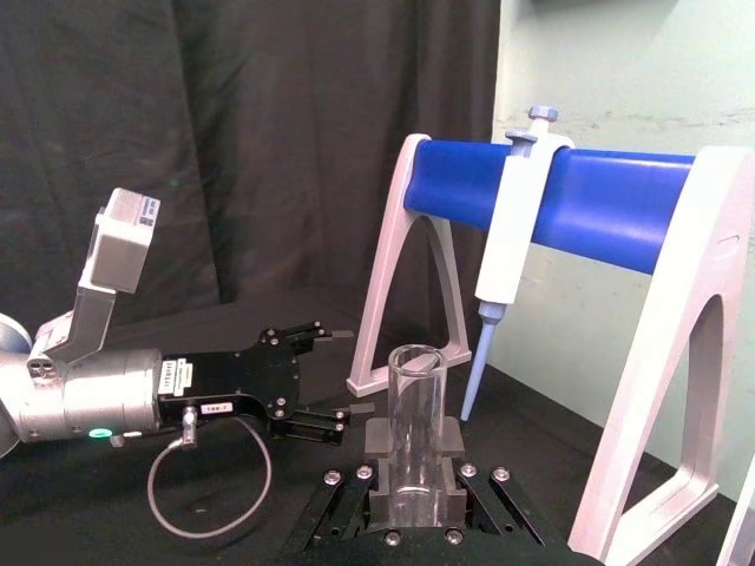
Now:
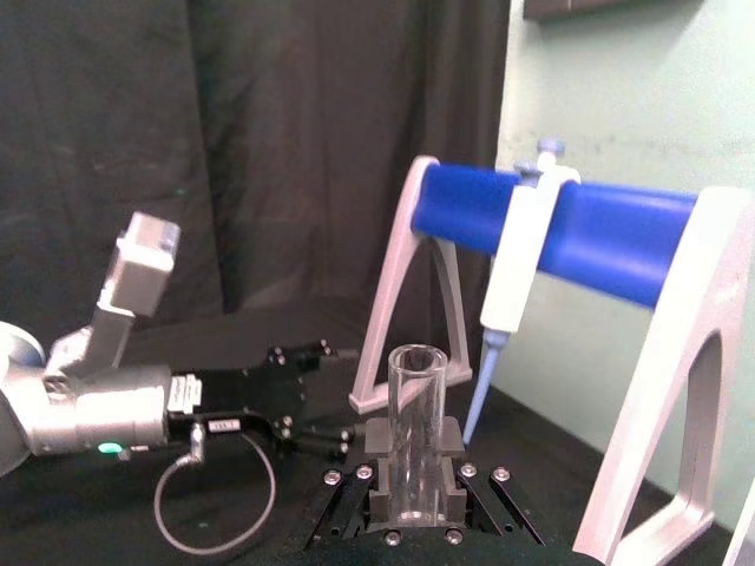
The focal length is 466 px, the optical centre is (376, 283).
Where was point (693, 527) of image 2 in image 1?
[696, 499]
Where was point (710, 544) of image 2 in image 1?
[714, 515]
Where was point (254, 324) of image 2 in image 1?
[250, 313]
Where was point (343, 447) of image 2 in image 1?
[339, 426]
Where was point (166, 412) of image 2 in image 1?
[157, 395]
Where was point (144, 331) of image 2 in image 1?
[141, 323]
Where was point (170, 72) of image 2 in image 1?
[156, 58]
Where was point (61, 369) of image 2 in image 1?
[45, 352]
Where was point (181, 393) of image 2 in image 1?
[171, 376]
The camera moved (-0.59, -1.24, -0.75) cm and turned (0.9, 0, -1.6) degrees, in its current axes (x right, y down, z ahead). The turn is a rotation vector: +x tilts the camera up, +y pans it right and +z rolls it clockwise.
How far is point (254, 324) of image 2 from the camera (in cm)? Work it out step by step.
Match in image 1: (250, 313)
Lens distortion: small
Without the rotation = (250, 313) rotated by (-0.9, 0, 1.6) degrees = (249, 317)
Shift in y = 317 - 324 = -7 px, too small to triangulate
Depth ≈ 74.1 cm
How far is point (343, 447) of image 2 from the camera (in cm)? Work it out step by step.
Match in image 1: (339, 426)
Lens distortion: small
Without the rotation = (339, 426) rotated by (-0.9, 0, 1.6) degrees = (335, 433)
Shift in y = 433 - 447 = -14 px
Pixels from centre = 433 - 283 = 150 px
Depth = (focal length · move down - pixels from centre · move ahead) / shift = (466 · (-1.24) - 150 · (-0.75)) / (-14) = (-577.84 - (-112.5)) / (-14) = -465.34 / (-14) = 33.2 cm
